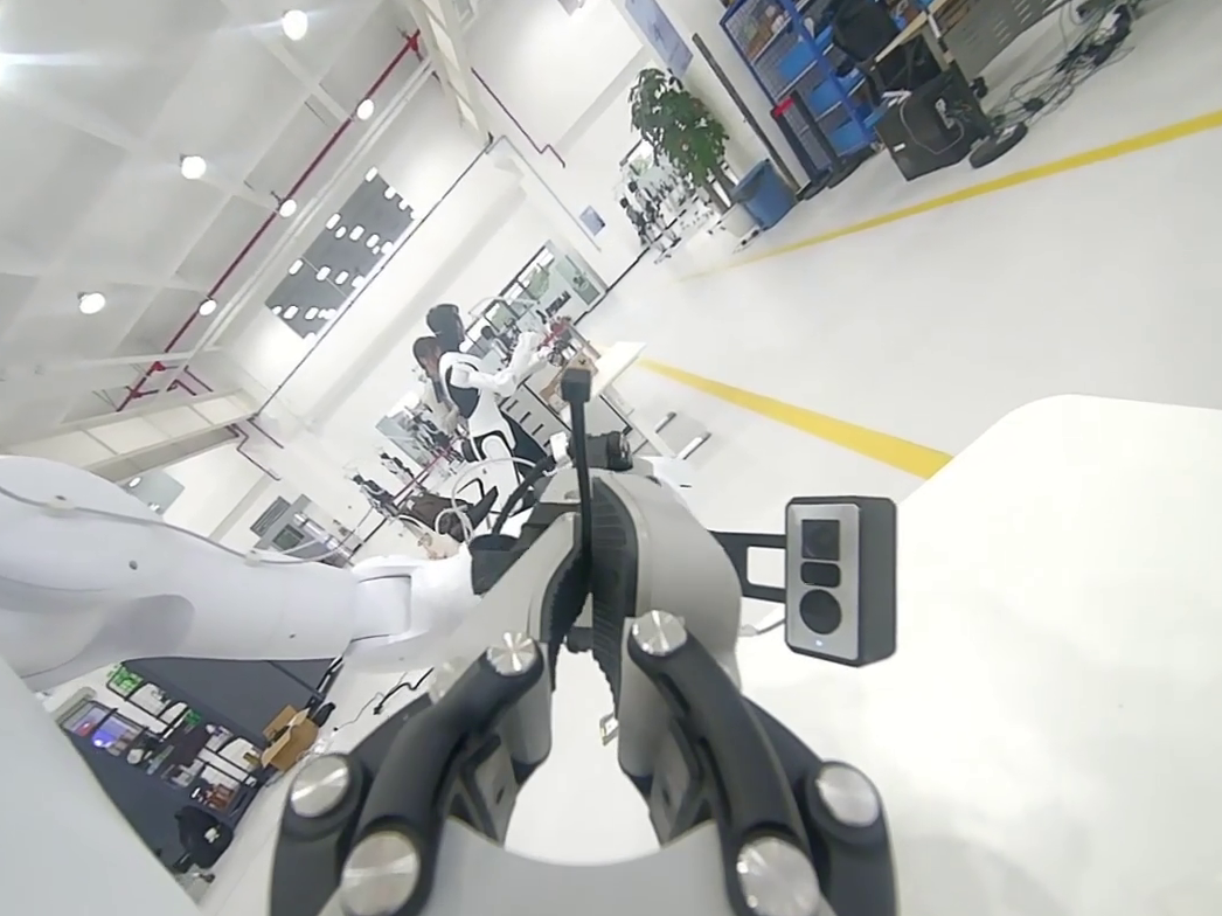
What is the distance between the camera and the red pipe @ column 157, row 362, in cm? About 593.2 cm.
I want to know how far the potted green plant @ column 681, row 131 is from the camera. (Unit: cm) About 470.3 cm.
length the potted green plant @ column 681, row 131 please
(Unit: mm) About 1178 mm.
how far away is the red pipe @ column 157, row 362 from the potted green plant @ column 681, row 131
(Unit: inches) About 241.5 in.
